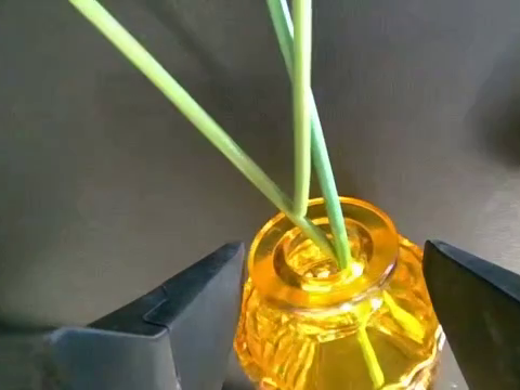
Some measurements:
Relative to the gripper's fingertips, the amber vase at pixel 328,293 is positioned 0.5 cm to the left, 0.5 cm down and 1.2 cm back.
